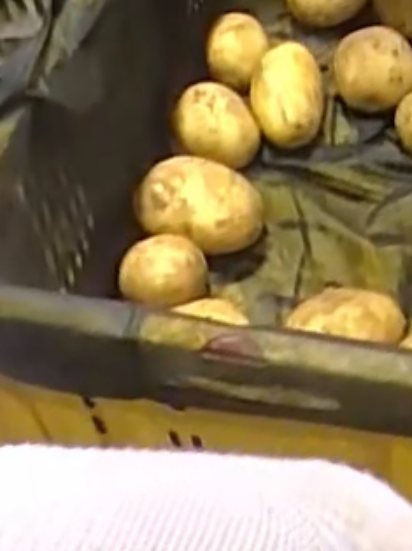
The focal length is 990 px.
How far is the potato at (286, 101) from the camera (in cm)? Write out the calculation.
Opposite edges: (287, 40), (288, 149)
Physical size ≈ 9.8 cm
Apparent size = sqrt((288 - 287)^2 + (149 - 40)^2) = 109 px
Distance from the camera = focal length * physical size / apparent size = 990 * 9.8 / 109 = 89.0 cm
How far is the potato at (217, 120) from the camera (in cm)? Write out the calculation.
Opposite edges: (217, 82), (217, 162)
Physical size ≈ 6.9 cm
Apparent size = 162 - 82 = 80 px
Distance from the camera = focal length * physical size / apparent size = 990 * 6.9 / 80 = 85.4 cm
